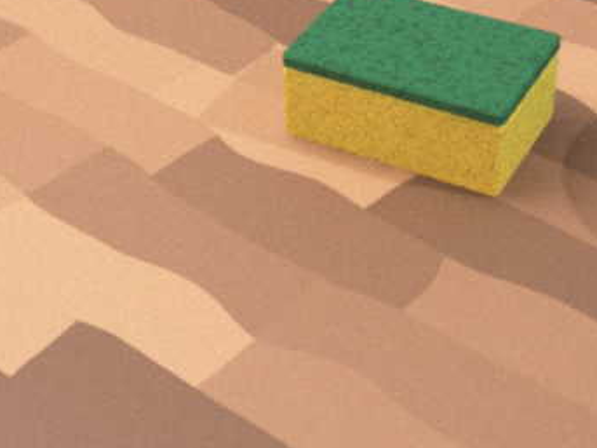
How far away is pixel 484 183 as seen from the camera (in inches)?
19.84

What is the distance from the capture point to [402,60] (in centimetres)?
51.0

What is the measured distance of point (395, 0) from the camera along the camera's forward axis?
21.31 inches

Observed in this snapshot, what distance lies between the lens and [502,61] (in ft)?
1.662

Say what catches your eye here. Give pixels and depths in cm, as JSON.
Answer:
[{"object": "sponge", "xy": [422, 86], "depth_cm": 49.7}]

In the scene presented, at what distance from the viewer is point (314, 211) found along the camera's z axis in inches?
19.88

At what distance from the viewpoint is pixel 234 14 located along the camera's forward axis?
24.01 inches
